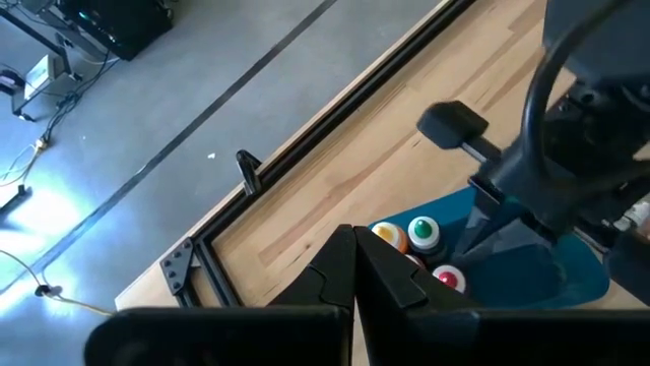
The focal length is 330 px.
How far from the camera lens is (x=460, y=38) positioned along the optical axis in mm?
478

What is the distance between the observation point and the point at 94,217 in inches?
78.84

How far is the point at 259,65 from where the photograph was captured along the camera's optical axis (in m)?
2.00

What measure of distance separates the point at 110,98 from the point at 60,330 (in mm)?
1636

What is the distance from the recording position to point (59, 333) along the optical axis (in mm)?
1739

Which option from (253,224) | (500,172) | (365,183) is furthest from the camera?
(253,224)

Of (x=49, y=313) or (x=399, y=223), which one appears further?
(x=49, y=313)

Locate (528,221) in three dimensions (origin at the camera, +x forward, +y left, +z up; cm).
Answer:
(23.1, -14.3, -2.5)

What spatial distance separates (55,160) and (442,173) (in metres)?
2.95

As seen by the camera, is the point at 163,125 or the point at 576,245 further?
the point at 163,125

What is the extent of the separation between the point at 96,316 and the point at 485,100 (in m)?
2.05

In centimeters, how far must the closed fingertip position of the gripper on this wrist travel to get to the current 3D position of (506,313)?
7.5

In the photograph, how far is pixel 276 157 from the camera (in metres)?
0.50

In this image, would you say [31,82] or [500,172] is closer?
[500,172]

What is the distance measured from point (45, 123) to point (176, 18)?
137.3 cm

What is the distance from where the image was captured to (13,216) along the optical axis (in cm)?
230.6

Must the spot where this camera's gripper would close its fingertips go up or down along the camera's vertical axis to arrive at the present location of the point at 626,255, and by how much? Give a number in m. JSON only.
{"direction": "down", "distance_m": 0.023}

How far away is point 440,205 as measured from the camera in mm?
341

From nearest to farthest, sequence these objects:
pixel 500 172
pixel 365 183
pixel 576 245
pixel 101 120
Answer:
pixel 500 172 < pixel 576 245 < pixel 365 183 < pixel 101 120

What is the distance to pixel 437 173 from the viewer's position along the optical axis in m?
0.42

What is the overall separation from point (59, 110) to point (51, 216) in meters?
1.03

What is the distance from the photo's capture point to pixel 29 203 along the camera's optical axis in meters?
2.29

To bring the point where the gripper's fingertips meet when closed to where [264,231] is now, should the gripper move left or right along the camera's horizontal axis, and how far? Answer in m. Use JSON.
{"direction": "left", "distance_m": 0.101}

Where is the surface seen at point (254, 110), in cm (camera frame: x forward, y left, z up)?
(186.4, 41.3, 42.8)

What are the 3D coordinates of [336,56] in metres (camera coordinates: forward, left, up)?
(1.793, -0.051, 0.706)

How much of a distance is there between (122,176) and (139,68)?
95.1 cm

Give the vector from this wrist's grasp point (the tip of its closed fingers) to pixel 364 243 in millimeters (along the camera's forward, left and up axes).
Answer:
(-19, 0, 3)
